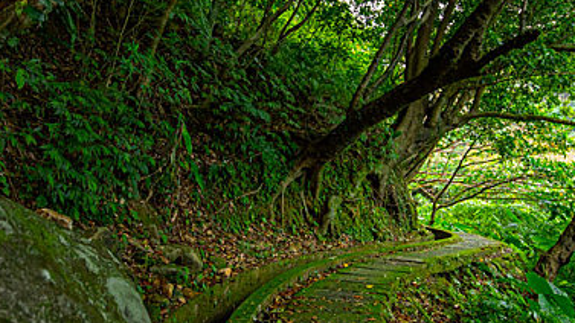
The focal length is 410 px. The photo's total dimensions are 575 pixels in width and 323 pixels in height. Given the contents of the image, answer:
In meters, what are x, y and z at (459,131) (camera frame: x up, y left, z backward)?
(1.01, -5.77, -13.44)

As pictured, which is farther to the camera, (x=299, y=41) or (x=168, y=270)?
(x=299, y=41)

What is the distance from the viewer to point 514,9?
8.61m

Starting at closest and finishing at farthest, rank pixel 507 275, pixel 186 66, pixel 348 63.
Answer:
pixel 186 66 → pixel 507 275 → pixel 348 63

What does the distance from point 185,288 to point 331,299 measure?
170 cm

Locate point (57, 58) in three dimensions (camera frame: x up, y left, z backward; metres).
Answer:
(1.25, 2.77, -5.07)

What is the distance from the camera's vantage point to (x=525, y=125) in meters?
11.8

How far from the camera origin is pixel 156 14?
630 centimetres

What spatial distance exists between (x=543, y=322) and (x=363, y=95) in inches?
194

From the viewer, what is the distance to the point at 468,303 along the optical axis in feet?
20.7

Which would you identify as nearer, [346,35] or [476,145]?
[346,35]

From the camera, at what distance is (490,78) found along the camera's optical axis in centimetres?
903

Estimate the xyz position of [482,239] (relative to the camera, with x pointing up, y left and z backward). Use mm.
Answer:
(-2116, -5322, -11111)

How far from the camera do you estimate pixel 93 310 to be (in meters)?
1.75

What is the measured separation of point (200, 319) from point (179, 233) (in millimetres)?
1242

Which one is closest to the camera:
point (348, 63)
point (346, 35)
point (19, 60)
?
point (19, 60)

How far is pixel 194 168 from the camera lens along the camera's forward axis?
533 centimetres

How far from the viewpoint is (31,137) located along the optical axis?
146 inches

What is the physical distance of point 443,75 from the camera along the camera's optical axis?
5.27 meters

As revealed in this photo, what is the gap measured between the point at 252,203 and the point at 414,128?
19.2 ft

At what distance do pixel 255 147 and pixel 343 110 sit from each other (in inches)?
135

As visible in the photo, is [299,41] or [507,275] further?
[299,41]

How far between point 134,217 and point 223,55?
3847 mm
